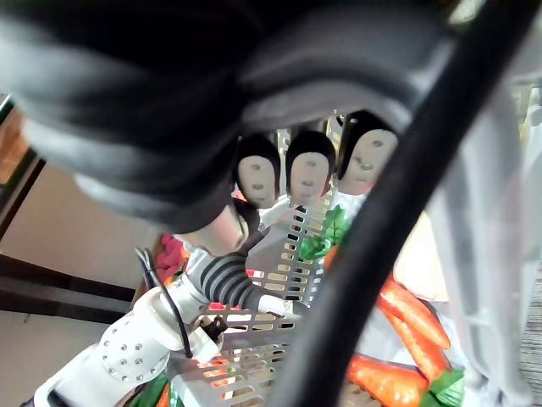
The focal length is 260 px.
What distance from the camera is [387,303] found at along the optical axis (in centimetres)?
27.9

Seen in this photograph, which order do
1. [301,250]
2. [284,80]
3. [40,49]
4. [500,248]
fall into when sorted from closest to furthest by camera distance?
[40,49] → [284,80] → [500,248] → [301,250]

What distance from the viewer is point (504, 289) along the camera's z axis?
12.2 cm

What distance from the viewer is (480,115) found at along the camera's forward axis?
54 millimetres

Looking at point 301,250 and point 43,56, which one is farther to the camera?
point 301,250

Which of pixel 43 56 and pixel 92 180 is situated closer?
pixel 43 56

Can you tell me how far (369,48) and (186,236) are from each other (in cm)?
7.5

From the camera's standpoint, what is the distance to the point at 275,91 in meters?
0.062

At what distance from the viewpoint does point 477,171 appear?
0.227 ft

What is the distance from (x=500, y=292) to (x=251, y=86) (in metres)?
0.152

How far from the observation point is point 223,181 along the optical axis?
0.078m

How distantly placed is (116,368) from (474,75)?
282 millimetres

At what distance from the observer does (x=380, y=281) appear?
50 millimetres

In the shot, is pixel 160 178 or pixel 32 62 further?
pixel 160 178

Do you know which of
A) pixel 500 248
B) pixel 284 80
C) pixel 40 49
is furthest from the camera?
pixel 500 248

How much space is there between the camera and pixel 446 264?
0.104m

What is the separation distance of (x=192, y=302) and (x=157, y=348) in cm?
4.6

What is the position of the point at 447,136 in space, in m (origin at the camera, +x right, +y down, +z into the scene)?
(0.037, -0.016, 0.051)

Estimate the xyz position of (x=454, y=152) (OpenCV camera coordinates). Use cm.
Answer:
(3.9, -1.3, 5.2)

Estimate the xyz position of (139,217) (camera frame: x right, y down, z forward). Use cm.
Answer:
(-3.7, 0.1, 7.5)

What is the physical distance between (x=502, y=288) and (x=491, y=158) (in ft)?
0.305

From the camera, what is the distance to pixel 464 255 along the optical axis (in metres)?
0.100

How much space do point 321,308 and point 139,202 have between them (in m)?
0.055
